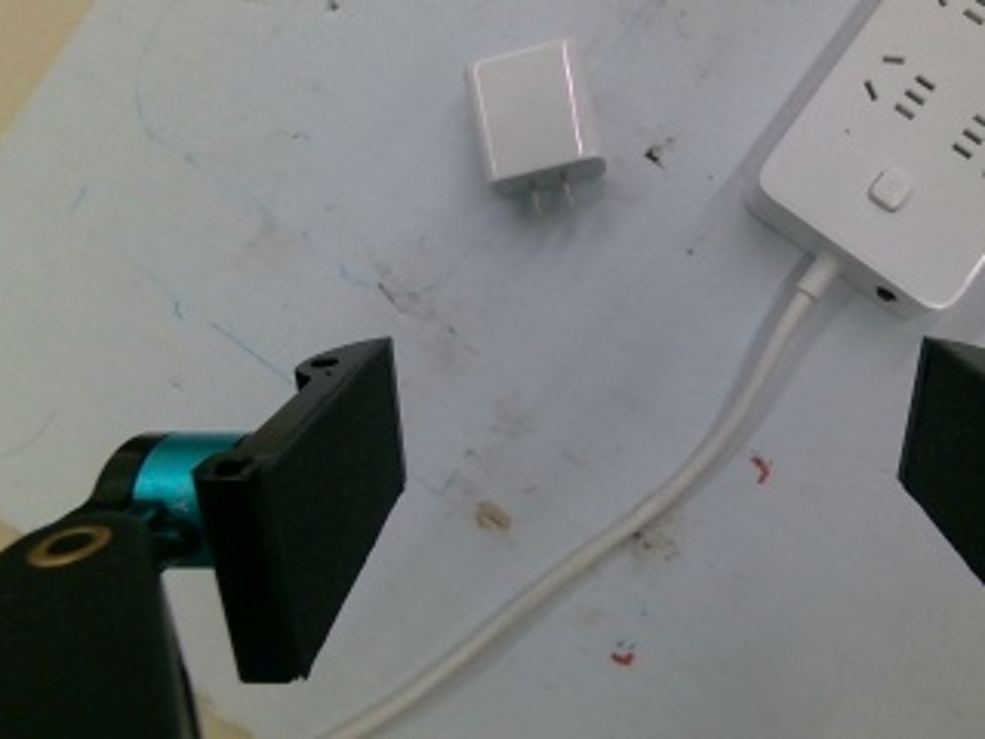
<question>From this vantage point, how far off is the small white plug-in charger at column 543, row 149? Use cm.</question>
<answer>About 25.1 centimeters</answer>
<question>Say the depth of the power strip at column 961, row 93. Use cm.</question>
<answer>About 24.0 centimeters</answer>
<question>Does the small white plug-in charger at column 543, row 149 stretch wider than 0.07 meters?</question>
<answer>No</answer>
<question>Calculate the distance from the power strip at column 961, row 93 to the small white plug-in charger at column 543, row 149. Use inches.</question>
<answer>About 6.0 inches</answer>
